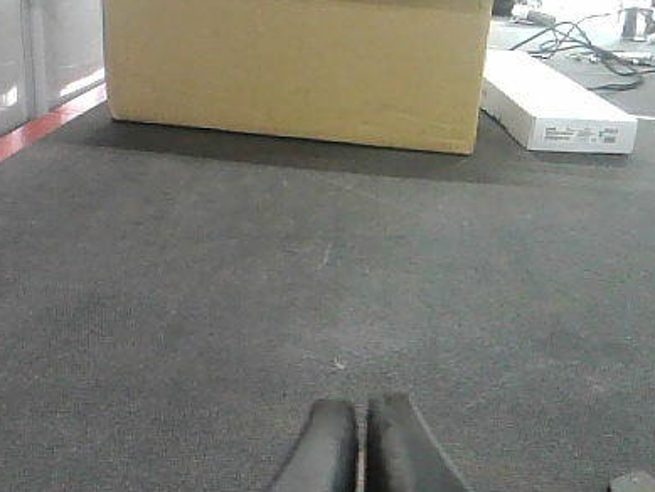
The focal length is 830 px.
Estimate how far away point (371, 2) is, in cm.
95.5
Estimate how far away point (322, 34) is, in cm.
97.3
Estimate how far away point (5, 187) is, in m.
0.778
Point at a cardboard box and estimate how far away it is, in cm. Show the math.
Position in the image: (295, 32)
Edge pixels: (102, 12), (485, 49)
Span in the image = √((485 - 102)² + (49 - 12)²) = 385 px
Real span ≈ 45.2 cm
Depth = focal length · real span / span in the image = 830 · 45.2 / 385 = 97.4 cm
